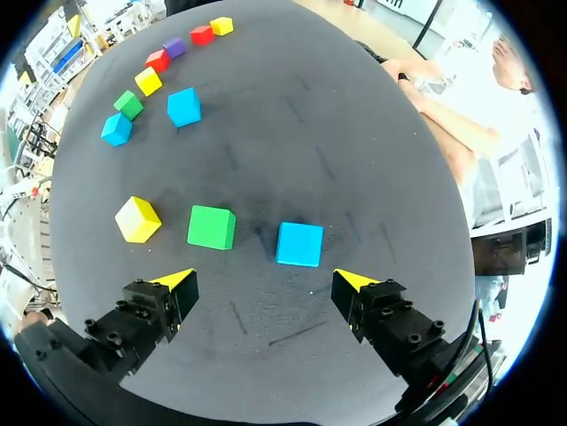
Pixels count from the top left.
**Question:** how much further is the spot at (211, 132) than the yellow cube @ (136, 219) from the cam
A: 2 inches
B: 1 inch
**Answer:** A

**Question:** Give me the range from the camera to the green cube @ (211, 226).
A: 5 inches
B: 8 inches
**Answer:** A

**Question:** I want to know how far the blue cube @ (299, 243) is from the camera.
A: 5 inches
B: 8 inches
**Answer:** A

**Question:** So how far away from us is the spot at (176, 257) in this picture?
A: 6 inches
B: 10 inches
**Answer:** A

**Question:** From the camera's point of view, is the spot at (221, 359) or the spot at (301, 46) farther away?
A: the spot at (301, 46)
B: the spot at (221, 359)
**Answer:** A

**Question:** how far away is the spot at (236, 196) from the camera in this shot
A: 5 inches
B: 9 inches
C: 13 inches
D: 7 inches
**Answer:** D

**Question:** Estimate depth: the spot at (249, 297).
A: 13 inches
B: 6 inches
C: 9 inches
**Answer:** B

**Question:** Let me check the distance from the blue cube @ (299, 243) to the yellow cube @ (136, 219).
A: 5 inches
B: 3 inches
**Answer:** A

